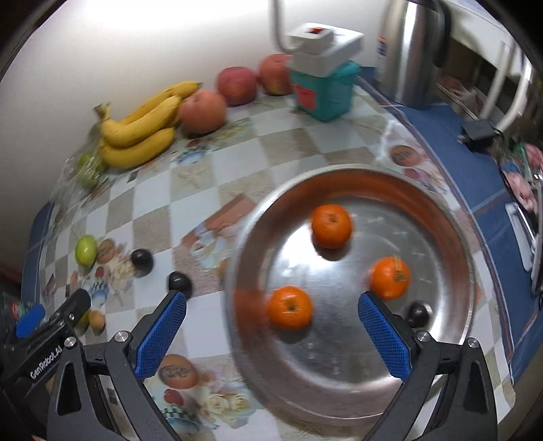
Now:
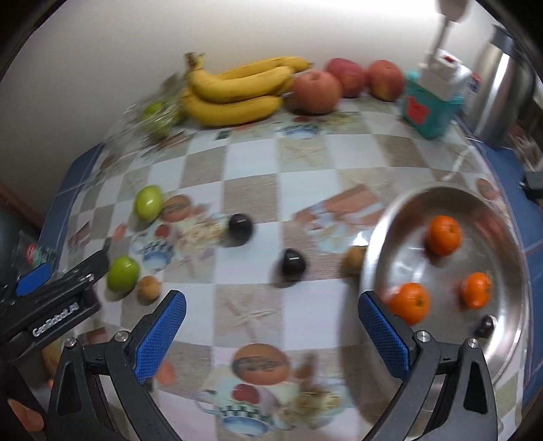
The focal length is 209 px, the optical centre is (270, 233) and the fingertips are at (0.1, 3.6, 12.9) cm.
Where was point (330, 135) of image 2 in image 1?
[215, 152]
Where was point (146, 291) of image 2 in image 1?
[93, 323]
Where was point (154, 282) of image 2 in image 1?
[98, 315]
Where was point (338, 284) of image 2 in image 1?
[221, 295]
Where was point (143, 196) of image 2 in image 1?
[80, 246]
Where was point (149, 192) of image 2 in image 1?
[84, 241]
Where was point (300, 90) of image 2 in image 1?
[186, 116]
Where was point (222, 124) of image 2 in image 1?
[133, 165]
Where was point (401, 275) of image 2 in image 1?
[284, 278]
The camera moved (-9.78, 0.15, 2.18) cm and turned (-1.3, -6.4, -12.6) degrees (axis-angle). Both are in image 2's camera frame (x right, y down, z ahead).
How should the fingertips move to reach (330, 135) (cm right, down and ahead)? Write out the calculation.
In image 1: (215, 152)
Lens distortion: too large to triangulate
Depth by eye ≈ 24.7 cm
Right of the camera ≈ 7.9 cm
Down from the camera ≈ -13.0 cm
From the fingertips = (right, down, depth) - fingertips = (7.9, -13.0, 24.7) - (0.1, 3.6, 12.9) = (7.8, -16.6, 11.8) cm
Between the fingers? no
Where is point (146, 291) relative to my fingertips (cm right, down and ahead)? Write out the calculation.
In image 1: (93, 323)
Lens distortion: too large to triangulate
Depth by eye ≈ 18.2 cm
Right of the camera ≈ -12.9 cm
Down from the camera ≈ 6.0 cm
From the fingertips = (right, down, depth) - fingertips = (-12.9, 6.0, 18.2) - (0.1, 3.6, 12.9) = (-13.0, 2.4, 5.3) cm
Between the fingers? no
